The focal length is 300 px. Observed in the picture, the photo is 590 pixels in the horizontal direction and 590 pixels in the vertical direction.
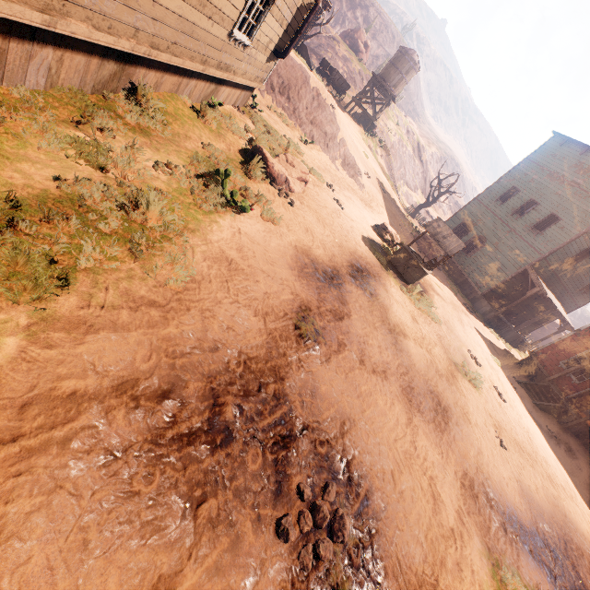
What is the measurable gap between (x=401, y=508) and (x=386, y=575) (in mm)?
868

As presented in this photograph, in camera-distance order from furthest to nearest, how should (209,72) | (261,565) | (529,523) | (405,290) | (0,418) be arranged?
(405,290) > (209,72) > (529,523) > (261,565) > (0,418)

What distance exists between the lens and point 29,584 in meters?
1.55

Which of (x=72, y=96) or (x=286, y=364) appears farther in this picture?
(x=72, y=96)

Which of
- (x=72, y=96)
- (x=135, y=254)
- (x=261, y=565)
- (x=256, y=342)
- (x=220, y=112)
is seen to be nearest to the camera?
(x=261, y=565)

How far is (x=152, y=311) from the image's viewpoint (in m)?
3.06

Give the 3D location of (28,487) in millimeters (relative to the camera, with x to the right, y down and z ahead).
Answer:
(-1589, 1144, 1756)

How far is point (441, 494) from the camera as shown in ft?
14.6

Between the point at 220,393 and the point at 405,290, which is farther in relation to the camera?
the point at 405,290

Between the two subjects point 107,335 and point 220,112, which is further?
point 220,112

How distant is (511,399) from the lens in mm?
11055

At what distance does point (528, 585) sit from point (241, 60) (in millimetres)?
12456

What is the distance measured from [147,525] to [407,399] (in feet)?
16.1

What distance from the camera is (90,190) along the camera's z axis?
345cm

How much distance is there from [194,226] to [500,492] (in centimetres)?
743

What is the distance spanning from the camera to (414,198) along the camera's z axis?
4178 cm

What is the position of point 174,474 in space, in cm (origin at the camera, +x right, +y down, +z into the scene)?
(-94, 140, 230)

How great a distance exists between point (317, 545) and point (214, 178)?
5.53 meters

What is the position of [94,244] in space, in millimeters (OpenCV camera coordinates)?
(-2002, -502, 2945)

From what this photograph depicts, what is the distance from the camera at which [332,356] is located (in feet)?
15.9

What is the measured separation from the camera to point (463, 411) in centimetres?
701

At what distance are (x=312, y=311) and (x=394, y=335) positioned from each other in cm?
304

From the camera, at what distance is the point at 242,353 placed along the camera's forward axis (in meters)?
3.56
